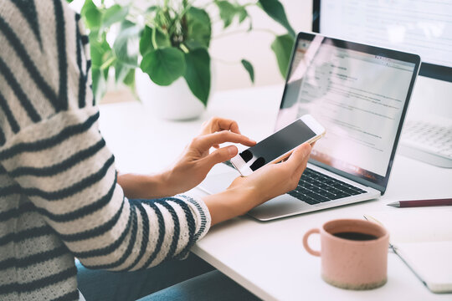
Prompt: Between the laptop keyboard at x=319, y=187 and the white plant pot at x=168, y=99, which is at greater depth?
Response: the white plant pot

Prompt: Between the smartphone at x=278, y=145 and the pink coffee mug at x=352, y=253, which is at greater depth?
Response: the smartphone

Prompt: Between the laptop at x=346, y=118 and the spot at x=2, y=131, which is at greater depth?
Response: the laptop at x=346, y=118

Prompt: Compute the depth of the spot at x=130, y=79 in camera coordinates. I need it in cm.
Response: roughly 161.4 centimeters

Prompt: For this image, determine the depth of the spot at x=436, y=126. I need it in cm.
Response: roughly 136.6 centimeters

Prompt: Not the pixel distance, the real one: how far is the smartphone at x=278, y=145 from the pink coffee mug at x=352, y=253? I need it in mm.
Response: roughly 293 millimeters

